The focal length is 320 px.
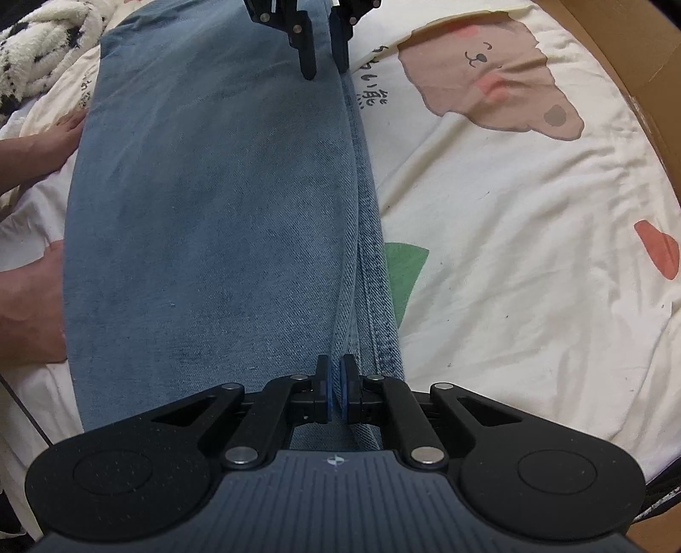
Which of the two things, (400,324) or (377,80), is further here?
(377,80)

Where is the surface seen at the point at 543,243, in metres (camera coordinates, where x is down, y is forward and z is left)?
(-0.033, 0.188, -0.142)

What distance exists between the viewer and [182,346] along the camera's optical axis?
178 millimetres

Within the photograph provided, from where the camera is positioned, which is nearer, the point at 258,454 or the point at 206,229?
the point at 258,454

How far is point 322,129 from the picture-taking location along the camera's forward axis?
0.663 ft

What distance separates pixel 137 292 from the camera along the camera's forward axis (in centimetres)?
18.7

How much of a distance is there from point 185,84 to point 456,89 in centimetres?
24.7

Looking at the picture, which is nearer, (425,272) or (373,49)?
(425,272)

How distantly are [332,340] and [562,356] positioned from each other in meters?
0.153

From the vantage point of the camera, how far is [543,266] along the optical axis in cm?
18.5

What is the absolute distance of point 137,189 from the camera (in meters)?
0.204

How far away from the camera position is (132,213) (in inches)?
7.88

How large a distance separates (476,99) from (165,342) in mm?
300

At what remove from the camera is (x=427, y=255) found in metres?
0.188

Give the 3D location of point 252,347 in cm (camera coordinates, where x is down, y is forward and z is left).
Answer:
(3.2, 16.9, 5.0)

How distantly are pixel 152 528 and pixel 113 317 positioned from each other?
0.204m

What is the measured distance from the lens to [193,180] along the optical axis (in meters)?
0.200
